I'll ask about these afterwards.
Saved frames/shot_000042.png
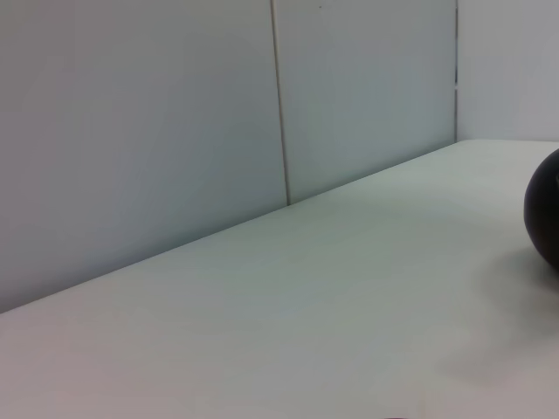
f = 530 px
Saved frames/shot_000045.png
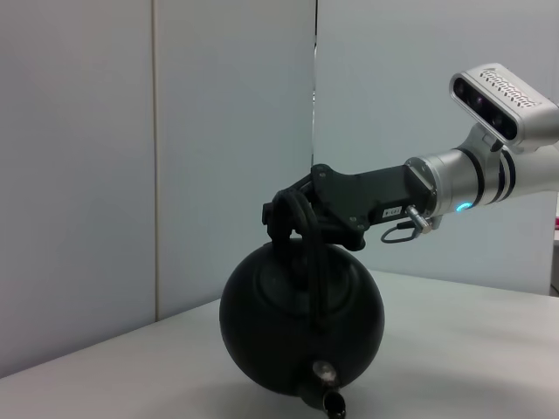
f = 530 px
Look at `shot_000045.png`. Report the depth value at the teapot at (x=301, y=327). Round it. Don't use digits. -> Thirty-seven centimetres
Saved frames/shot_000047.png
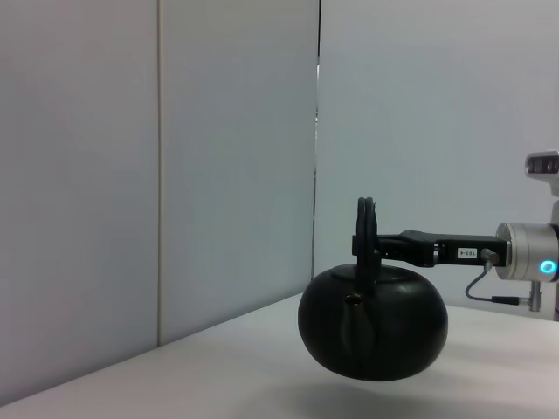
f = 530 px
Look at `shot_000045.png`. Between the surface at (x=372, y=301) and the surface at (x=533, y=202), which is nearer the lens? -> The surface at (x=372, y=301)
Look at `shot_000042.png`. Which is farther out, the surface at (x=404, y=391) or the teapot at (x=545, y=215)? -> The teapot at (x=545, y=215)
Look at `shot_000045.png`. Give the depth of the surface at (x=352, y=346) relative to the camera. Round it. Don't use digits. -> Thirty-seven centimetres
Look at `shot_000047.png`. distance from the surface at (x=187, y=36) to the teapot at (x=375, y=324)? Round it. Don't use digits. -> Forty-four centimetres
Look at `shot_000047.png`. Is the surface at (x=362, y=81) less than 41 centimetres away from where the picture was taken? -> No
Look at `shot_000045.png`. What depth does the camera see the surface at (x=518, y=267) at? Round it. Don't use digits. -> Eighty-four centimetres
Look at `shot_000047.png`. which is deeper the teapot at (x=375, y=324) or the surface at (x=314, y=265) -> The surface at (x=314, y=265)
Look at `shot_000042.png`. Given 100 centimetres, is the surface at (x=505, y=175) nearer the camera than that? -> Yes
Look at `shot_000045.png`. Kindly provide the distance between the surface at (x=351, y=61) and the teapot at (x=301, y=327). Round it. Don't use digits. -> Sixty-eight centimetres
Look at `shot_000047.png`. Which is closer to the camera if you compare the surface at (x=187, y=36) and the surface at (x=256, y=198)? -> The surface at (x=187, y=36)
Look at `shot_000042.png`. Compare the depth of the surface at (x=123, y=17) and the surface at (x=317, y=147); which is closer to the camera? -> The surface at (x=123, y=17)
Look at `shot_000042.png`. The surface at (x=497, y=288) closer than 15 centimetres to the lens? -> No
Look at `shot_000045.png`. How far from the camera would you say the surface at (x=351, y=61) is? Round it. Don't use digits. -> Ninety-five centimetres
